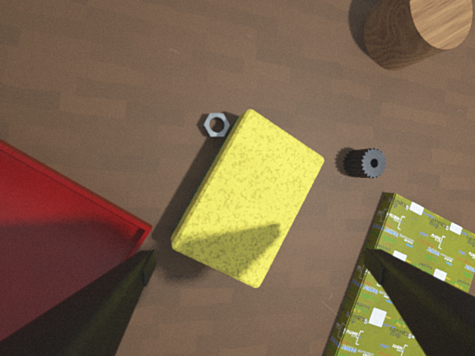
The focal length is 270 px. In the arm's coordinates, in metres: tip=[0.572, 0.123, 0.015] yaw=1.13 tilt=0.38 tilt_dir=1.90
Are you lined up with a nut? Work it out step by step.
Nut: at (223, 122)
Where the gripper would land: (237, 236)
Gap right in the image ≈ -0.004 m
Gap up in the image ≈ 0.078 m
Image right, in the arm's axes = (cos(yaw), sin(yaw)) = (cos(1.13), sin(1.13)) = (0.427, 0.904)
Image up, in the arm's axes = (-sin(yaw), cos(yaw)) = (-0.904, 0.427)
Move = gap right × image right + gap up × image up = -0.004 × (0.427, 0.904) + 0.078 × (-0.904, 0.427) = (-0.072, 0.030) m
Goal = tip + move = (0.572, 0.123) + (-0.072, 0.030) = (0.500, 0.153) m
Distance to move = √((-0.072)² + 0.030²) = 0.078 m
Lined up (within 0.02 m)? 0.078 ≥ 0.02, so no
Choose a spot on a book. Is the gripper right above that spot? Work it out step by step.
Book: at (418, 247)
Where the gripper would land: (237, 236)
Gap right in the image ≈ 0.171 m
Gap up in the image ≈ -0.027 m
Image right, in the arm's axes = (cos(yaw), sin(yaw)) = (cos(1.13), sin(1.13)) = (0.427, 0.904)
Image up, in the arm's axes = (-sin(yaw), cos(yaw)) = (-0.904, 0.427)
Move = gap right × image right + gap up × image up = 0.171 × (0.427, 0.904) + (-0.027) × (-0.904, 0.427) = (0.097, 0.143) m
Goal = tip + move = (0.572, 0.123) + (0.097, 0.143) = (0.669, 0.266) m
Distance to move = √(0.097² + 0.143²) = 0.173 m
Lined up (within 0.02 m)? 0.173 ≥ 0.02, so no
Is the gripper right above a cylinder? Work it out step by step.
Cylinder: at (415, 30)
Where the gripper would land: (237, 236)
Gap right in the image ≈ 0.126 m
Gap up in the image ≈ 0.140 m
Image right, in the arm's axes = (cos(yaw), sin(yaw)) = (cos(1.13), sin(1.13)) = (0.427, 0.904)
Image up, in the arm's axes = (-sin(yaw), cos(yaw)) = (-0.904, 0.427)
Move = gap right × image right + gap up × image up = 0.126 × (0.427, 0.904) + 0.140 × (-0.904, 0.427) = (-0.073, 0.174) m
Goal = tip + move = (0.572, 0.123) + (-0.073, 0.174) = (0.499, 0.297) m
Distance to move = √((-0.073)² + 0.174²) = 0.189 m
Lined up (within 0.02 m)? 0.189 ≥ 0.02, so no
